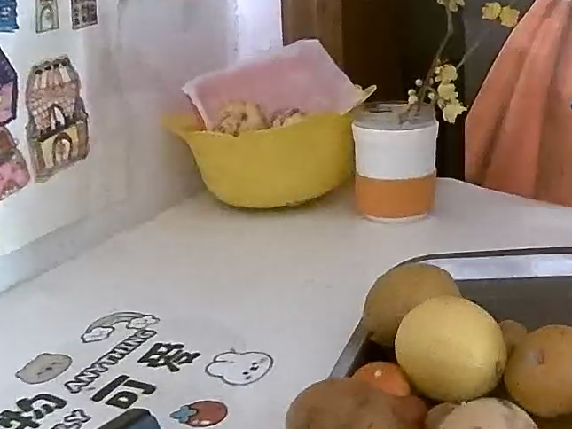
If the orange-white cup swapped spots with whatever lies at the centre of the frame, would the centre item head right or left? Right
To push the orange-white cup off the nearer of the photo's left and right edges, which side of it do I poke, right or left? Left
